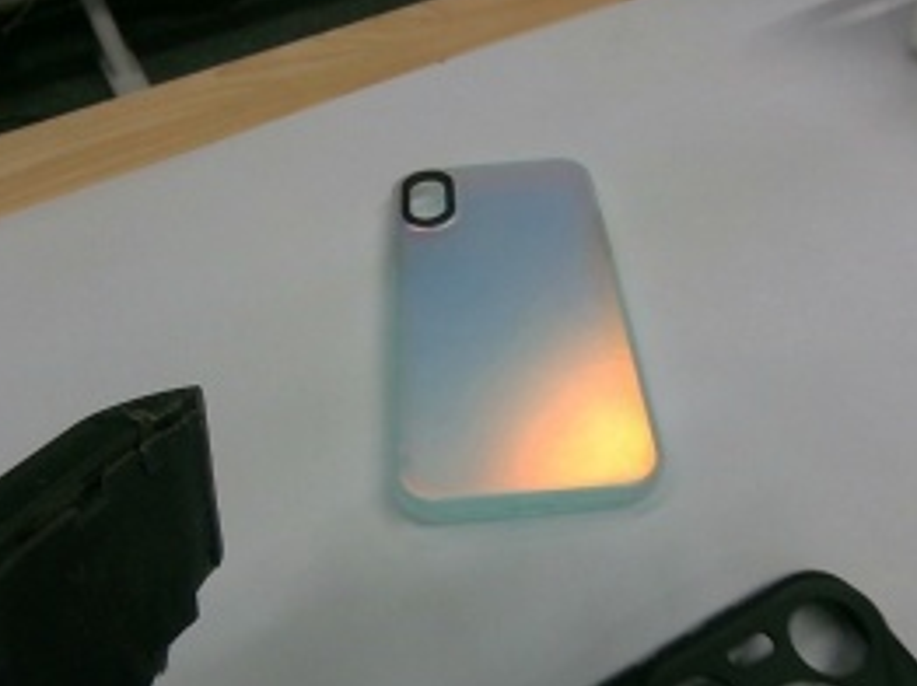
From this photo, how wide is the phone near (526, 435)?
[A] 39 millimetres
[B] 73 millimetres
[B]
